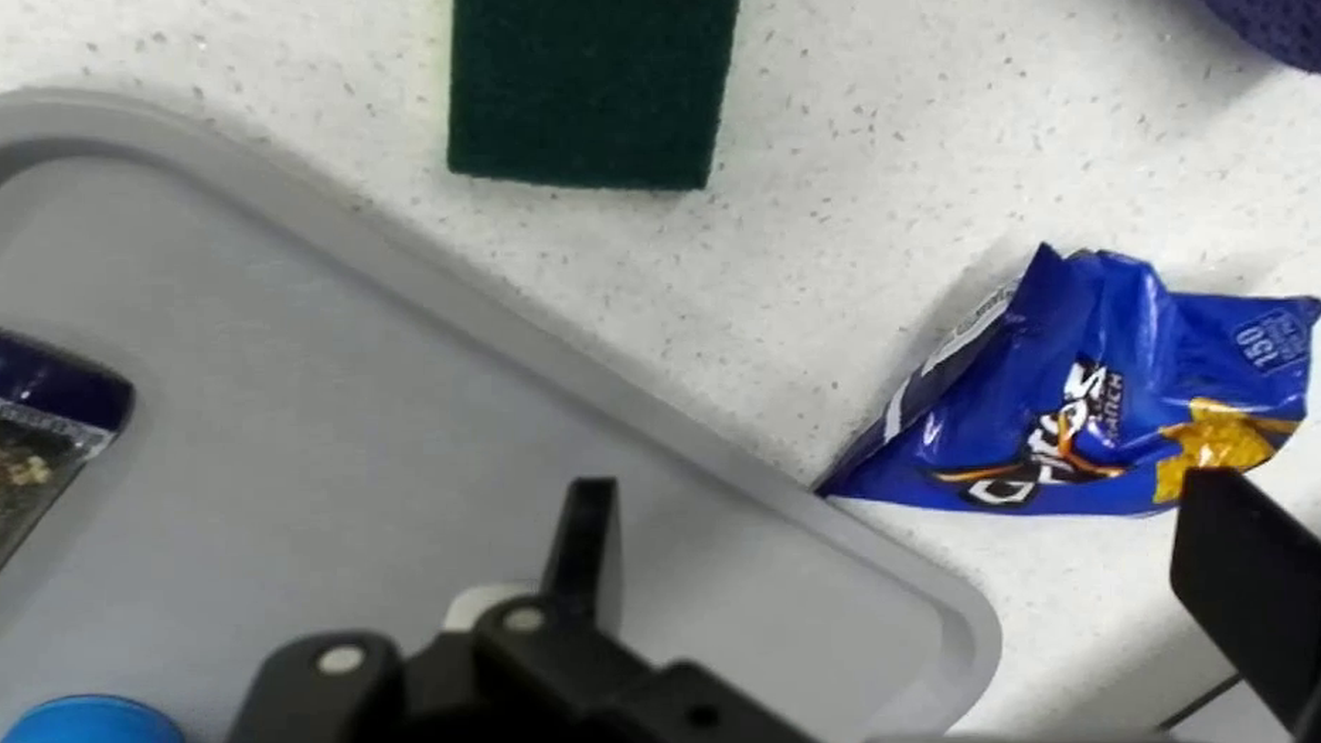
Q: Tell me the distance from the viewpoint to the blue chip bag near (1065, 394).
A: approximately 31.9 centimetres
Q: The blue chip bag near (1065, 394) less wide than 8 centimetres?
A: no
